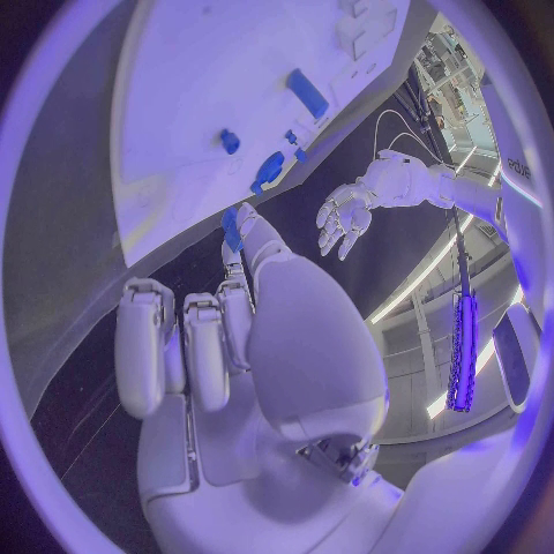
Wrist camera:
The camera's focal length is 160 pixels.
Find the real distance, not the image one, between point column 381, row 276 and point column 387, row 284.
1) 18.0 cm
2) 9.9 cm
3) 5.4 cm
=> 2
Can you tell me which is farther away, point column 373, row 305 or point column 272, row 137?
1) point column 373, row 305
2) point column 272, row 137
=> 1
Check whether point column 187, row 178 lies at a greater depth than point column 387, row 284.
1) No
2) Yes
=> 1
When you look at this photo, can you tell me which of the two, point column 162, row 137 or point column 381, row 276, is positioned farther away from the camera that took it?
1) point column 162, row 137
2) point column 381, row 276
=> 2
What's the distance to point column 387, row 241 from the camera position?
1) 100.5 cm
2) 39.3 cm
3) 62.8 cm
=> 1
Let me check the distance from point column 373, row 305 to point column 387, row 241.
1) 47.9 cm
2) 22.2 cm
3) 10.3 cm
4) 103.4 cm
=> 1
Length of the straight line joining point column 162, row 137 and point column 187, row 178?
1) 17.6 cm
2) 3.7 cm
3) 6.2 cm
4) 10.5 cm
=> 3
